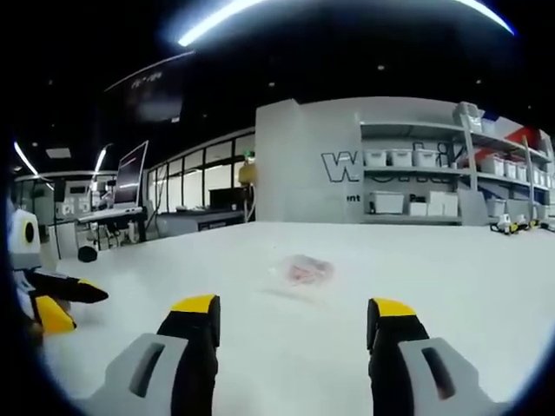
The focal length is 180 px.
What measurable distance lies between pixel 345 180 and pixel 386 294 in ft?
8.528

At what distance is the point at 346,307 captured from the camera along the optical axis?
0.199 metres

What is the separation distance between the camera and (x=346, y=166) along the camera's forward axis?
8.462ft

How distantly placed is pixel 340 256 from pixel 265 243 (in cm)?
26.4

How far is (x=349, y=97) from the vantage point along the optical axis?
2464 mm

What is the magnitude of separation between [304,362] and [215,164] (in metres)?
4.659

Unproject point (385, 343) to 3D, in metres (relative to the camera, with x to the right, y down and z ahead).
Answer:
(0.046, 0.059, 0.053)

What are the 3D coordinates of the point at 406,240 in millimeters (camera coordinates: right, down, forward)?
(435, 106, 506)

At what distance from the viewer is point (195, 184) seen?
4.614 metres

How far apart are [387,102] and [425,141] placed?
87.0cm

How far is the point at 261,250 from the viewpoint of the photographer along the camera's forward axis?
0.505m

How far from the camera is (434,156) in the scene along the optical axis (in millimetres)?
1597

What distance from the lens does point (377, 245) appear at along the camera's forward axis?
48.4cm

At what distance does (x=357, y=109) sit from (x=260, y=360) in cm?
316.8

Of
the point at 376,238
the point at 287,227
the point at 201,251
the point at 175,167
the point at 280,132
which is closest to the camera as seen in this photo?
the point at 201,251

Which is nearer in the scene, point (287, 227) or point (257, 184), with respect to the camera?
point (287, 227)

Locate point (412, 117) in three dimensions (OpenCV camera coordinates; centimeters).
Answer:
(208.8, -147.5, 205.6)

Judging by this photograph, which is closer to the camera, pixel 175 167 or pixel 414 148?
pixel 414 148

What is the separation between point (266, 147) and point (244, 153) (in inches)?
41.06

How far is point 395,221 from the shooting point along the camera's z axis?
6.293 ft

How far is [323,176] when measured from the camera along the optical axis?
2734 mm

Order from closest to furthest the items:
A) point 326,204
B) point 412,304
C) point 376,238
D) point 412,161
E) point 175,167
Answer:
point 412,304 < point 376,238 < point 326,204 < point 412,161 < point 175,167

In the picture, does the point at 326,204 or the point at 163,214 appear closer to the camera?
the point at 326,204
